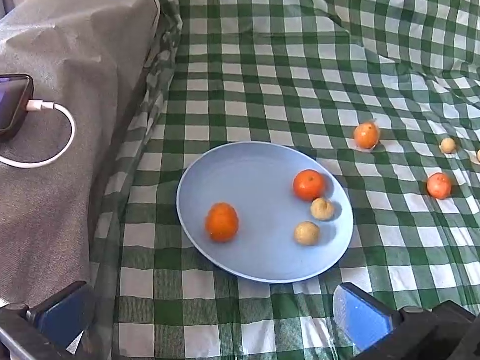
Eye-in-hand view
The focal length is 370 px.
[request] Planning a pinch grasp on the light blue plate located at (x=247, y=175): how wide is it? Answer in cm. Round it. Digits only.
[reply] 19
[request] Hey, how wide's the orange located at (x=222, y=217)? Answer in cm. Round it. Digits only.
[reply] 3
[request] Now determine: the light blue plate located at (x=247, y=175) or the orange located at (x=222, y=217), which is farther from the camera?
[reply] light blue plate
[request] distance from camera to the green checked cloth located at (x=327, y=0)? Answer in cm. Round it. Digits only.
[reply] 61
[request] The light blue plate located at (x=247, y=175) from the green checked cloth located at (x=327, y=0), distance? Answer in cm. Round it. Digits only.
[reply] 42
